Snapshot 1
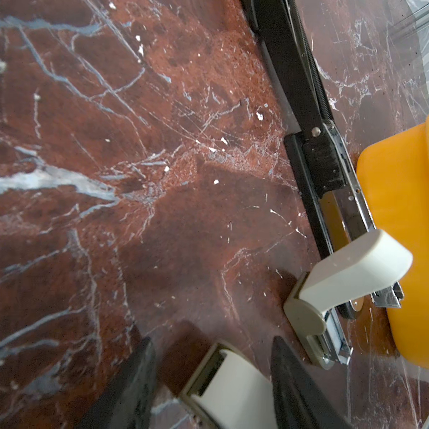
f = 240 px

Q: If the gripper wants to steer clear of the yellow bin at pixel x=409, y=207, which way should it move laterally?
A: left
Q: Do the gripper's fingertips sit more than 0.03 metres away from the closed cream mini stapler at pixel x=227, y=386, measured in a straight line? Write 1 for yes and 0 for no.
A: 0
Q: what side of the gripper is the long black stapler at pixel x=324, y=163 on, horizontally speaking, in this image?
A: right
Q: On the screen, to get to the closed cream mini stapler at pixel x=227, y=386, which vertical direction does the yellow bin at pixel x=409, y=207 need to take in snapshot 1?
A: down
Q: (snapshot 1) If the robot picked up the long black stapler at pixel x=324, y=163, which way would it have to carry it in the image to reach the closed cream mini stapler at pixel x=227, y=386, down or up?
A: down
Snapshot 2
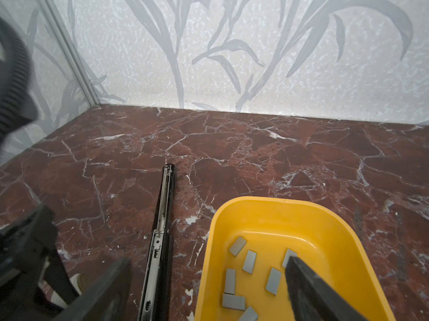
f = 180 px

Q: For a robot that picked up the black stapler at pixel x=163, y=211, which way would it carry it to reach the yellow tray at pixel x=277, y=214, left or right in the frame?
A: right
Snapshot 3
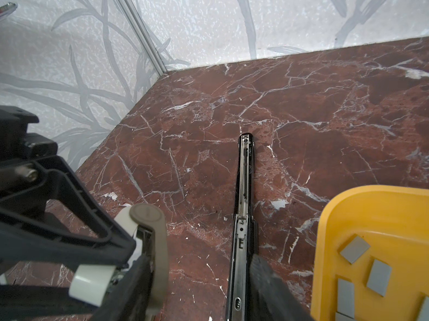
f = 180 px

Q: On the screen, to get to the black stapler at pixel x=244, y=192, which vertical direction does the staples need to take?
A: up
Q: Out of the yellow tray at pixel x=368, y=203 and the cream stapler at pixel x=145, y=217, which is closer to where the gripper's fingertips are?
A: cream stapler
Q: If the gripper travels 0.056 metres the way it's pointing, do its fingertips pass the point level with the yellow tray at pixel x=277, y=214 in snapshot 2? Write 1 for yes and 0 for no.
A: 0
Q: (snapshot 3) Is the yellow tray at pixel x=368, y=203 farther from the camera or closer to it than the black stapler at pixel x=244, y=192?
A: closer
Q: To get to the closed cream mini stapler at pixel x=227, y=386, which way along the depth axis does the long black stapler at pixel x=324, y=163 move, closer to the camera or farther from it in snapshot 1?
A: closer
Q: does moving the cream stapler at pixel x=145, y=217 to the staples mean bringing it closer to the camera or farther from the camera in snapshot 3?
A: farther
